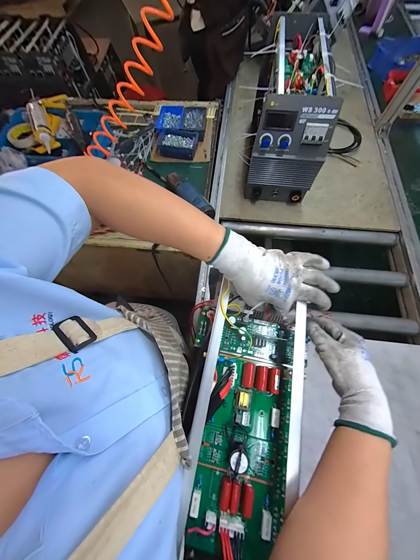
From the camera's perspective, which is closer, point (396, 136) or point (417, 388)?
point (417, 388)

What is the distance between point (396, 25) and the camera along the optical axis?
4.821ft

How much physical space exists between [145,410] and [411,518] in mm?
635

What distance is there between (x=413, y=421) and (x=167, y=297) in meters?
0.970

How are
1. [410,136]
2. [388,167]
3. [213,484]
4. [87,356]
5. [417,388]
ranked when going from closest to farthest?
[87,356], [213,484], [417,388], [388,167], [410,136]

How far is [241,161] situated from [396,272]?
66.2cm

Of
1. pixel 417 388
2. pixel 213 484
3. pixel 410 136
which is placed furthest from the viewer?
pixel 410 136

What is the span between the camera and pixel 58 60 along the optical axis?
1513 mm

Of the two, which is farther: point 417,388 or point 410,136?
point 410,136

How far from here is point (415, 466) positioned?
1.490 ft

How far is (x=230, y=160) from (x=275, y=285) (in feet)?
2.445

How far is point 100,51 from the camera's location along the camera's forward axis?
1.884m

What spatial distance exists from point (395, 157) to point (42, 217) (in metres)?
1.187

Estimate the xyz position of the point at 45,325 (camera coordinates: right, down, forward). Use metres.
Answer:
(-0.160, 0.044, 0.202)

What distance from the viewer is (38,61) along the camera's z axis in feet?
4.723

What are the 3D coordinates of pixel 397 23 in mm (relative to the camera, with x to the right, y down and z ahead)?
(1320, -1805, 1458)

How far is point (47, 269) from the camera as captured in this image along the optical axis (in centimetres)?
19.8

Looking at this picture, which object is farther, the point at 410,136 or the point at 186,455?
the point at 410,136

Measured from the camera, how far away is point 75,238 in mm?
216

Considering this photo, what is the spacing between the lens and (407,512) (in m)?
0.433

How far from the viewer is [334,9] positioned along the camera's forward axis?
2.873 ft

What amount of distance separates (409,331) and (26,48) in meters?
2.618

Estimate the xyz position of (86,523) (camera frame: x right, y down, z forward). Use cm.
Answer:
(-8.8, 17.3, 14.8)
